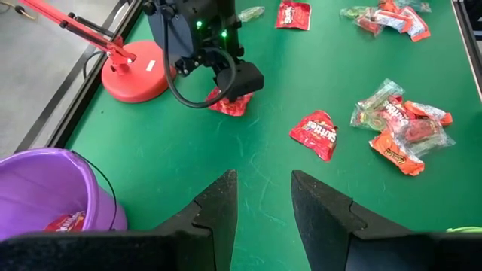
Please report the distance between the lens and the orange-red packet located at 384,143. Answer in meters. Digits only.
0.375
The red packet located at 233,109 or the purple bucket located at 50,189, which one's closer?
purple bucket
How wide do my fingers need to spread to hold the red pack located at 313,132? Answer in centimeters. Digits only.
6.8
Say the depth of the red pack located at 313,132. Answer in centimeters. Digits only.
40.0
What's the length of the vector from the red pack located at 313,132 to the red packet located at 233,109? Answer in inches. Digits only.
5.5
